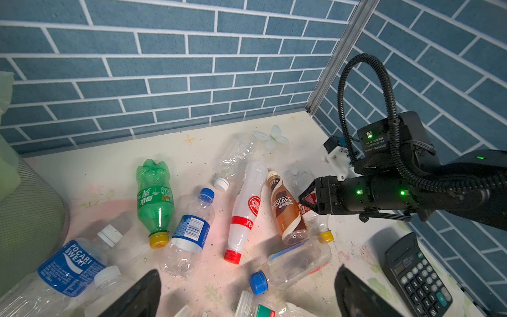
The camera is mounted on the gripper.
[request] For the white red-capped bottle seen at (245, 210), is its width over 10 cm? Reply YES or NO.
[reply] NO
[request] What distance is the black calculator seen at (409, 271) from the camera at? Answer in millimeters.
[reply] 387 mm
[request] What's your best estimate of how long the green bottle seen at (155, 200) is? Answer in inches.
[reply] 6.3 in
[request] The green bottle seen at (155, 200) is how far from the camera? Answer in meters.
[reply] 0.317 m
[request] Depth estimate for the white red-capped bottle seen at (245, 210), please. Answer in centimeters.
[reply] 35.5 cm
